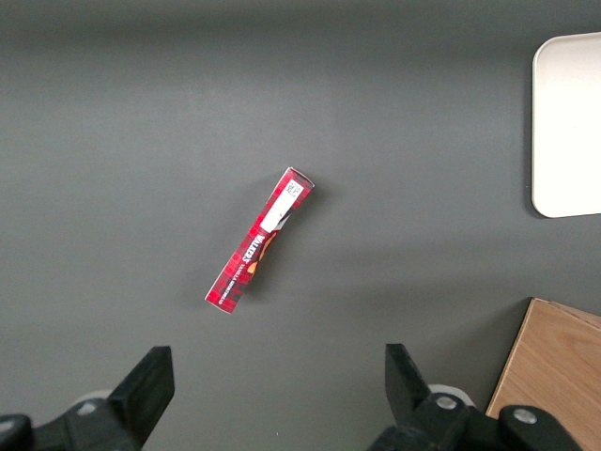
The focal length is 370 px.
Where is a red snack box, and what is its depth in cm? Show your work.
Pixel: (260, 241)
Edges: (216, 306), (303, 173)
Span in the image = sqrt((303 - 216)^2 + (306 - 173)^2) = 159 px
Real span: about 22.0 cm
Depth = focal length * real span / span in the image = 370 * 22.0 / 159 = 51.2 cm
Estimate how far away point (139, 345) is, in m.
0.604
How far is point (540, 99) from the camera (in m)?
0.538
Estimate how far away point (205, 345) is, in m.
0.591
